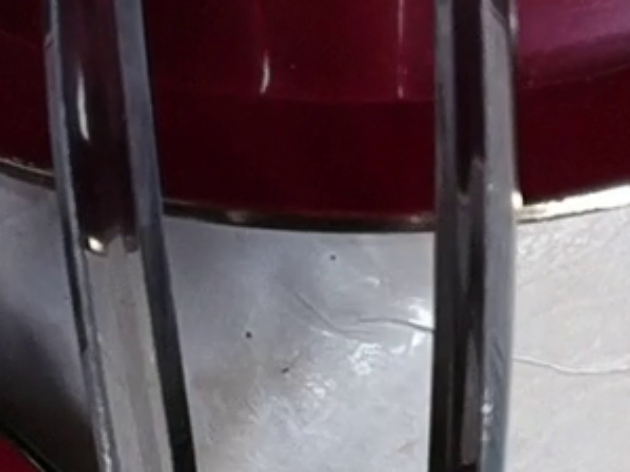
**How far away does point (x=291, y=121) sit from the point where this was shot?**
10.4 cm

**Tell me which of point (x=304, y=289) and point (x=561, y=38) sits nearer to the lens.**
point (x=561, y=38)

**In this picture, how far from the camera is point (x=626, y=428)?**
13.7 cm

**How far is point (x=304, y=289) located from point (x=626, y=428)?**
7.1 cm

**Tell me the distance from the viewpoint to point (x=173, y=97).**
10.6 cm

**Camera distance of point (x=289, y=325)?**
12.9 cm

**Calculate the distance from point (x=365, y=357) to point (x=561, y=38).**
6.4 cm

**30 cm — is point (x=365, y=357) closer than that to the camera? (yes/no)**
yes

